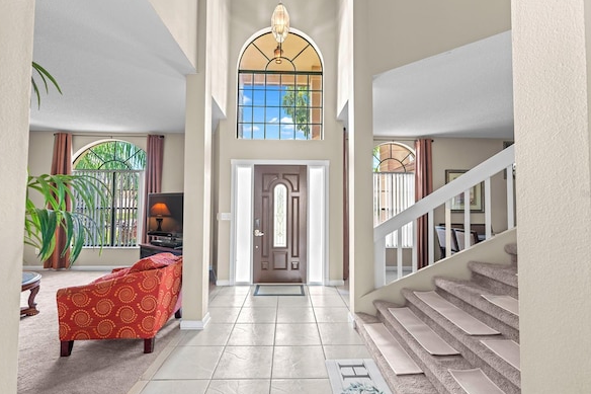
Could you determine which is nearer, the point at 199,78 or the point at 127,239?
the point at 199,78

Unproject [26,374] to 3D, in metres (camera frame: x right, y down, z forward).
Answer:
(-2.09, 1.38, 2.47)

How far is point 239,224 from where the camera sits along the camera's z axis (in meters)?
5.41

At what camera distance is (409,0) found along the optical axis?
133 inches

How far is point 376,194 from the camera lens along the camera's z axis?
6963 mm

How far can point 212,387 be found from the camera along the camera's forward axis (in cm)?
232

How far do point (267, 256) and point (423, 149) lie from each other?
3.95 metres

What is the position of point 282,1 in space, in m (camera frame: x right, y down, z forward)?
(-0.22, -3.40, 5.50)

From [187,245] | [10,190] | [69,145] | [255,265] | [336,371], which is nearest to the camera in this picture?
[10,190]

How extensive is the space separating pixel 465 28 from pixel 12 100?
3.42m

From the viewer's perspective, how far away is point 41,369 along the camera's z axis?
101 inches

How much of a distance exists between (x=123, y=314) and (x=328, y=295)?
9.34ft

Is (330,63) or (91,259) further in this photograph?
(91,259)

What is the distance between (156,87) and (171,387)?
3.48 meters

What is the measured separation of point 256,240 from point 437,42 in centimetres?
382

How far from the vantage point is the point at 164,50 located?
3.01m

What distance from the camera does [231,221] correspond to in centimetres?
530

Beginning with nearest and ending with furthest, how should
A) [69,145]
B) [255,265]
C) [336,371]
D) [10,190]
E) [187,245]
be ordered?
[10,190] < [336,371] < [187,245] < [255,265] < [69,145]

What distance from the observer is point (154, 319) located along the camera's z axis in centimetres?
283

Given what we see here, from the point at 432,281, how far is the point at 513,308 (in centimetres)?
119

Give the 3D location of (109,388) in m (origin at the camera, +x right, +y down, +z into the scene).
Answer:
(-1.35, 1.38, 2.31)

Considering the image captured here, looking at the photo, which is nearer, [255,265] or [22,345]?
[22,345]

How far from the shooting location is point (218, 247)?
5.34 meters
